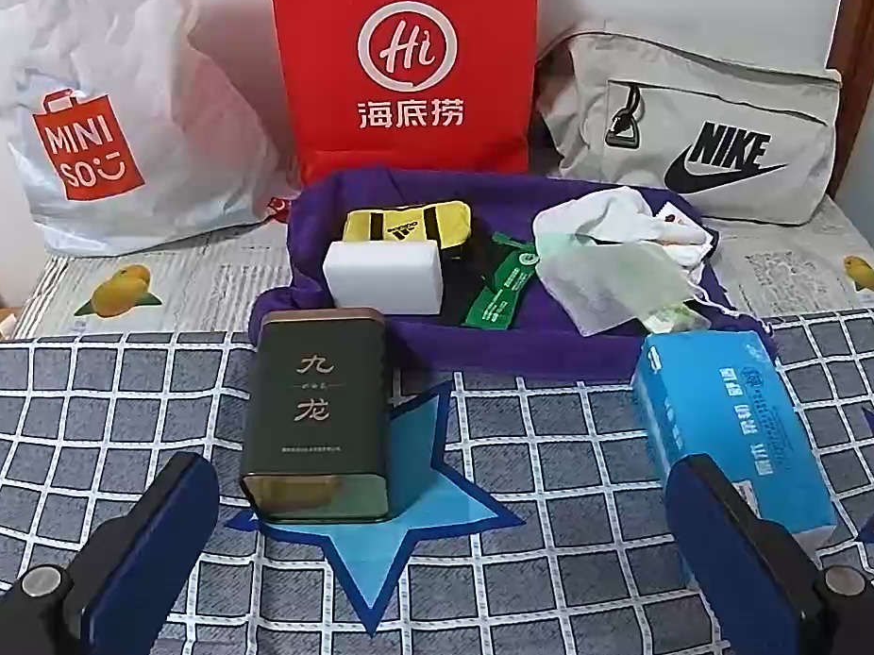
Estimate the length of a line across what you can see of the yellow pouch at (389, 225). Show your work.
Actual span ≈ 10.5 cm
Edge pixels: (344, 225), (470, 225)
Span in the image = 470 − 344 = 126 px
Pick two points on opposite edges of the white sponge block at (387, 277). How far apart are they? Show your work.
Actual span ≈ 8.4 cm
Edge pixels: (326, 277), (441, 277)
Span in the image = 441 − 326 = 115 px
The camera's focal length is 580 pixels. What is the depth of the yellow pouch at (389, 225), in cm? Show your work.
Depth = focal length × actual span / span in the image = 580 × 10.5 / 126 = 48.3 cm
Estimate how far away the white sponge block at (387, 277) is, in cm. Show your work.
Depth = focal length × actual span / span in the image = 580 × 8.4 / 115 = 42.4 cm
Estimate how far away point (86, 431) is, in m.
0.353
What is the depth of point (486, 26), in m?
0.458
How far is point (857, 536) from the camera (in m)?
0.290
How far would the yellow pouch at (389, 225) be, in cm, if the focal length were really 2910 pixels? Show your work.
Depth = focal length × actual span / span in the image = 2910 × 10.5 / 126 = 242.5 cm
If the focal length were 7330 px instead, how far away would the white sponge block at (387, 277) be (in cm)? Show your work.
Depth = focal length × actual span / span in the image = 7330 × 8.4 / 115 = 535.4 cm
